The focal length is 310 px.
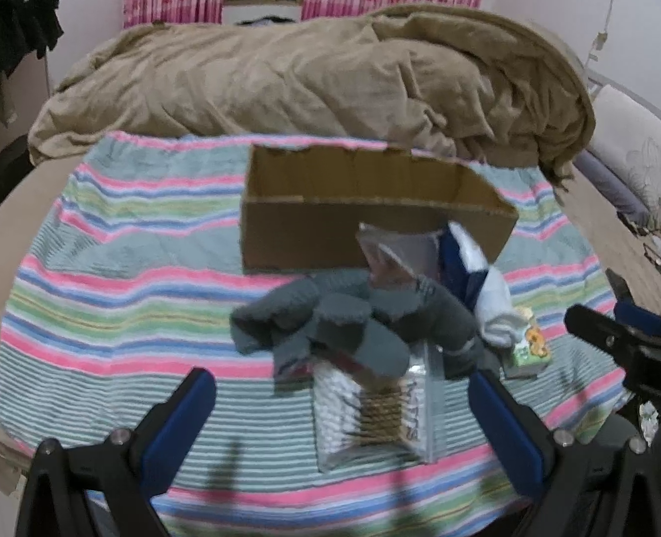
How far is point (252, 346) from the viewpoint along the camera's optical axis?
0.677 feet

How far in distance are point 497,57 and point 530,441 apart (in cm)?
60.7

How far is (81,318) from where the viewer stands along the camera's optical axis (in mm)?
207

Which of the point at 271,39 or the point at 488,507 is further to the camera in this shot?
the point at 271,39

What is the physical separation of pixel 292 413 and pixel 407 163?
286mm

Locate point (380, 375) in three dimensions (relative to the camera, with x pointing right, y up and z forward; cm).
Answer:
(2.7, -5.8, 15.8)

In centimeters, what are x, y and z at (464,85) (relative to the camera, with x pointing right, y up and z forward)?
(22.7, 32.4, 42.2)

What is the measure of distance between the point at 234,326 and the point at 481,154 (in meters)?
0.54

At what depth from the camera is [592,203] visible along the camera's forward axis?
0.69 meters

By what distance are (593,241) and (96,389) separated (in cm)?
88.2

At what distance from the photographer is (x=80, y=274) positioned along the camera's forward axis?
22.5cm

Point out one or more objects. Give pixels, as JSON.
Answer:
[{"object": "clear zip bag", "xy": [377, 413]}]

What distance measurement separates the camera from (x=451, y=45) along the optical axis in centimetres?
43.1

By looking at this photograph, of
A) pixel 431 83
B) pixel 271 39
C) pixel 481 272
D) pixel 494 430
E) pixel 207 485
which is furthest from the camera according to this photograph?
pixel 271 39

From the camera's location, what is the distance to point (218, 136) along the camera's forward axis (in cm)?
44.2

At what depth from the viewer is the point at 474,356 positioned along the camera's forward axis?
0.20 meters

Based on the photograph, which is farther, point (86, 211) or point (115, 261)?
point (86, 211)

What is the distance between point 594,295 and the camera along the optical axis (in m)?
0.31
